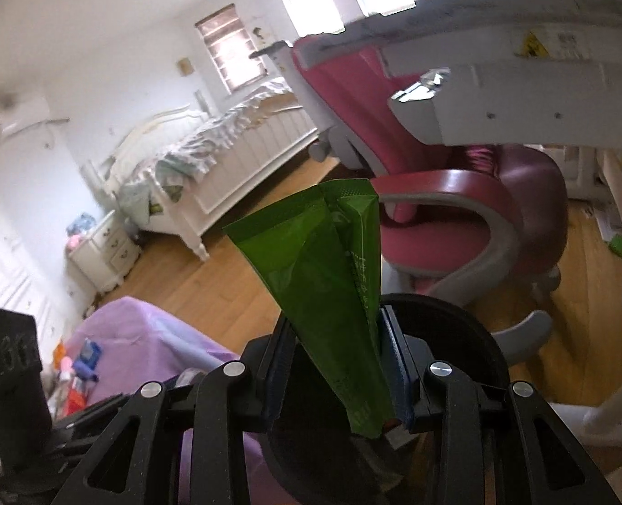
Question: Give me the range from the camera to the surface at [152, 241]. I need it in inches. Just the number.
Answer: 107

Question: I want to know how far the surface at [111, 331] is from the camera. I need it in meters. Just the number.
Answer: 0.39

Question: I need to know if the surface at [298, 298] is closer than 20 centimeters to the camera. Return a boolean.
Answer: True

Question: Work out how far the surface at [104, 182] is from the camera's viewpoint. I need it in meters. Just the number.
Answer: 2.67

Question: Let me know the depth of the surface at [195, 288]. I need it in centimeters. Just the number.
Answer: 158

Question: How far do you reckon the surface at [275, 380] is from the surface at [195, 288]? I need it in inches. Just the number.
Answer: 65

